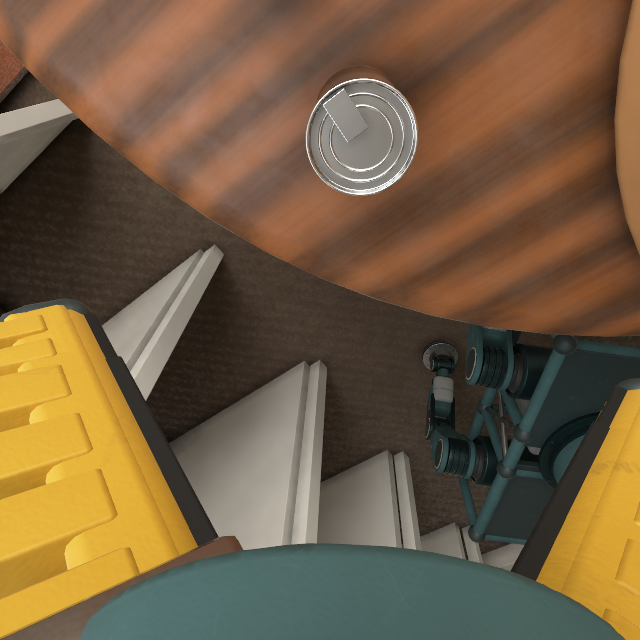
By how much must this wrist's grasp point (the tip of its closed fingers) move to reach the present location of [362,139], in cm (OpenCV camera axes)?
(1.7, -11.7, 15.8)

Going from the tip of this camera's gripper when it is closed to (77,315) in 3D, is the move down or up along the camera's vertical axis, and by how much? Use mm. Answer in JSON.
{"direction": "up", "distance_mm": 18}

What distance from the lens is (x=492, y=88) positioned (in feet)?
1.120

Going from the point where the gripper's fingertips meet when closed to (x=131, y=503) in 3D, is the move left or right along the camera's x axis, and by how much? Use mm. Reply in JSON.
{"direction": "left", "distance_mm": 31}

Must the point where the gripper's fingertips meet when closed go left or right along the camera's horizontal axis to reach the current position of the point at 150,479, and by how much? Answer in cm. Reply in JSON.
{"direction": "left", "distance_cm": 3.0}

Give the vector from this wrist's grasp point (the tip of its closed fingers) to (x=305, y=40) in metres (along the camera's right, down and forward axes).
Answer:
(-0.016, -0.203, 0.215)

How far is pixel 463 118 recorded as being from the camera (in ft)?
1.154

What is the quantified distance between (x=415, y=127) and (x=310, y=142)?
58 mm

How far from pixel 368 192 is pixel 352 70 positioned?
0.089 metres

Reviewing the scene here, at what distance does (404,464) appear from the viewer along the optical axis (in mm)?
1520

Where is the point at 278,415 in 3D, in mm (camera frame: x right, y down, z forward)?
(-106, 243, 1270)

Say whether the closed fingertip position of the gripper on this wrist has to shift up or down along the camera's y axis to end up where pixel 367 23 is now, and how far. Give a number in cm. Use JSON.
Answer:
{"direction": "up", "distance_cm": 21.1}

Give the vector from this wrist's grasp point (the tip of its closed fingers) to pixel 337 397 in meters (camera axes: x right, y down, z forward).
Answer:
(0.045, 0.211, 1.354)

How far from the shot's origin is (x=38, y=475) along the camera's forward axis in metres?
0.067

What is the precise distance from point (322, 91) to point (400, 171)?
0.270 feet

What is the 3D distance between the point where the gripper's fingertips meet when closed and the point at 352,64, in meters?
0.292

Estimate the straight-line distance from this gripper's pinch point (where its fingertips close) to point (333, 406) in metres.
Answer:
1.393

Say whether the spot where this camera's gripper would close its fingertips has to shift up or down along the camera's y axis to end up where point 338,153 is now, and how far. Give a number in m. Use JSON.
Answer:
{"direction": "up", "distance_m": 0.111}

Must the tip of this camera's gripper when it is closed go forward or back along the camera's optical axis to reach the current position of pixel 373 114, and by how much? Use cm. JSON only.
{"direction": "forward", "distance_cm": 15.2}

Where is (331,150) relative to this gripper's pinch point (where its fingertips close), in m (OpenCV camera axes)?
(0.000, -0.112, 0.162)
